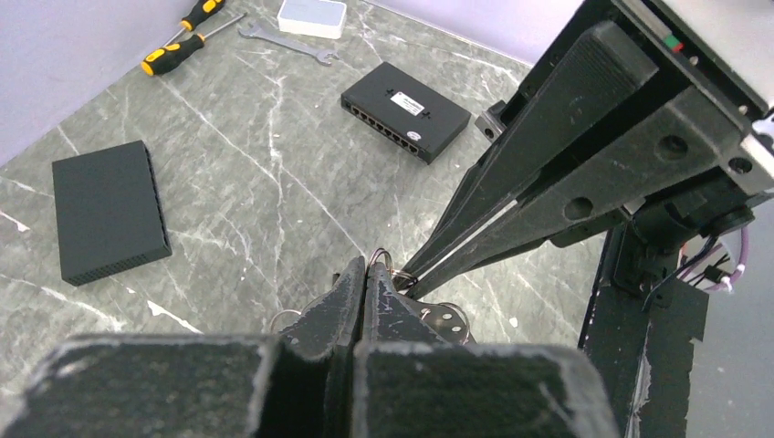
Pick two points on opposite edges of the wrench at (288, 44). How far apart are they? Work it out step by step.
Real span ≈ 15.4 cm
Opposite edges: (243, 29), (329, 58)
Span in the image = √((329 - 243)² + (58 - 29)²) = 91 px
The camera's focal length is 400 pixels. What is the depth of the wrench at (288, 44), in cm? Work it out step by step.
Depth = focal length · real span / span in the image = 400 · 15.4 / 91 = 67.7 cm
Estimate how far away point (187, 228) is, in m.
0.461
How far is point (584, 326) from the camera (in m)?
0.449
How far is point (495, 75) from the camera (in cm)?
63.8
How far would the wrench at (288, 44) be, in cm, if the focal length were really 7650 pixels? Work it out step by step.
Depth = focal length · real span / span in the image = 7650 · 15.4 / 91 = 1294.6 cm
